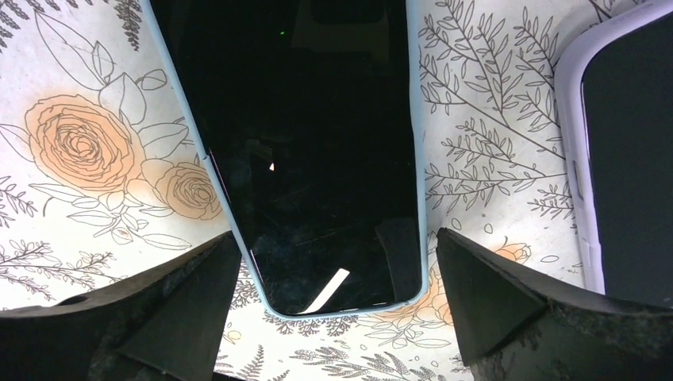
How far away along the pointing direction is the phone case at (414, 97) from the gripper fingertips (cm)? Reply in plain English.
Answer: Along the tool axis, the phone case at (414, 97) sits beyond the tool tip by 1.4 cm.
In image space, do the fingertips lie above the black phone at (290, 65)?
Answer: No.
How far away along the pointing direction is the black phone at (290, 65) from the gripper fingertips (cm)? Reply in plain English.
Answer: Along the tool axis, the black phone at (290, 65) sits beyond the tool tip by 1.5 cm.
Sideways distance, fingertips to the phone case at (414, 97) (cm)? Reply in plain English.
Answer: Compared with the fingertips, the phone case at (414, 97) sits off to the side by 2.5 cm right.
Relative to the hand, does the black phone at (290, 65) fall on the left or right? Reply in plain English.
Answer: Measured against the claw, the black phone at (290, 65) lies left.
